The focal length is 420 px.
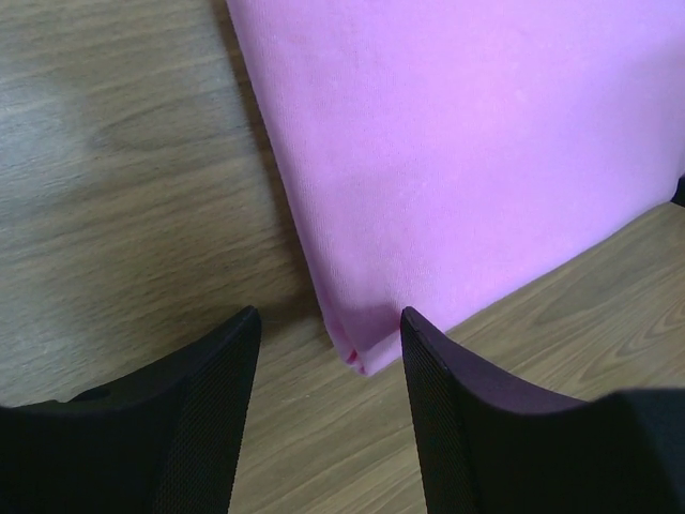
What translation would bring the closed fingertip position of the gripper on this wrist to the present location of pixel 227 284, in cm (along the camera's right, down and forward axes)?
(-3.4, -1.1, -0.4)

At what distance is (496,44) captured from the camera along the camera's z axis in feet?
0.52

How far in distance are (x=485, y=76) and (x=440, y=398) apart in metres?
0.13

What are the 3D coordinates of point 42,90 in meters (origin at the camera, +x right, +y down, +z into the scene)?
(-0.078, -0.044, 0.106)

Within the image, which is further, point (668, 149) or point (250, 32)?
point (668, 149)

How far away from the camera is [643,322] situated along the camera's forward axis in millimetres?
284

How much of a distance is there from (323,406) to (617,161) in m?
0.18

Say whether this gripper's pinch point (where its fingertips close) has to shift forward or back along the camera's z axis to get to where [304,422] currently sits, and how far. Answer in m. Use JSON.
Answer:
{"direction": "forward", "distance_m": 0.030}

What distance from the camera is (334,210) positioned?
0.15m

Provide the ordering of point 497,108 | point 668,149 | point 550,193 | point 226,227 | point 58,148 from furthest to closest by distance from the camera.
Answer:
point 668,149 > point 550,193 > point 497,108 > point 226,227 > point 58,148

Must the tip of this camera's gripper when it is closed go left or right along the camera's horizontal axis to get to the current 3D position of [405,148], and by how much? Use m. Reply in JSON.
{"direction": "right", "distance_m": 0.028}

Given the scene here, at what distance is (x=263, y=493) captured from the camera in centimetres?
18.2

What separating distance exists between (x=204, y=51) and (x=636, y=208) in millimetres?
225

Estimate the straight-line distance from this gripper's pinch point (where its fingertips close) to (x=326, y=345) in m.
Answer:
0.03

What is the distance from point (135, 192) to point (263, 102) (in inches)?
1.85

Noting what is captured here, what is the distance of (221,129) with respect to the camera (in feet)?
0.42

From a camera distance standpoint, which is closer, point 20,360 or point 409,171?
point 20,360

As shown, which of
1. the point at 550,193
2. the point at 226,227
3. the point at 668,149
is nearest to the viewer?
the point at 226,227

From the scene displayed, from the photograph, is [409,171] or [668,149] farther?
[668,149]

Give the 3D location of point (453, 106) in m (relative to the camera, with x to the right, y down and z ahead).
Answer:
(0.041, -0.059, 0.157)

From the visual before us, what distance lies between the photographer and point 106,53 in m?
0.11

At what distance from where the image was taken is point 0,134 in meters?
0.11

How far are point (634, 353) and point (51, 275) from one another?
34.1 cm

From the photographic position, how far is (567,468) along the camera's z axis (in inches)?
1.67

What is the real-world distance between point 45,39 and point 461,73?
130 millimetres

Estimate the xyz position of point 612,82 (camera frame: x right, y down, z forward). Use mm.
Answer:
(123, -82, 190)

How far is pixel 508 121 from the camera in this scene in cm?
17.0
